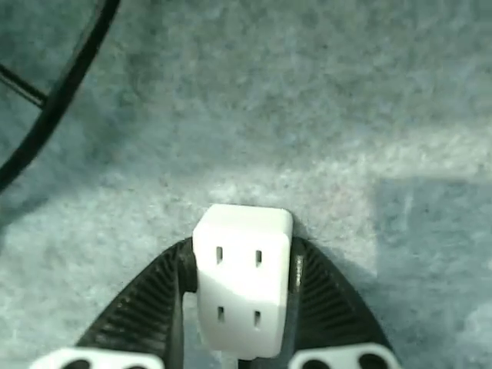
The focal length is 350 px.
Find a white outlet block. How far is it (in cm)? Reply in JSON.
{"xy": [241, 242], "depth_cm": 10.1}
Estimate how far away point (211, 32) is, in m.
0.104
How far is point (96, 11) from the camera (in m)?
0.091
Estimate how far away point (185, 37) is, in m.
0.105
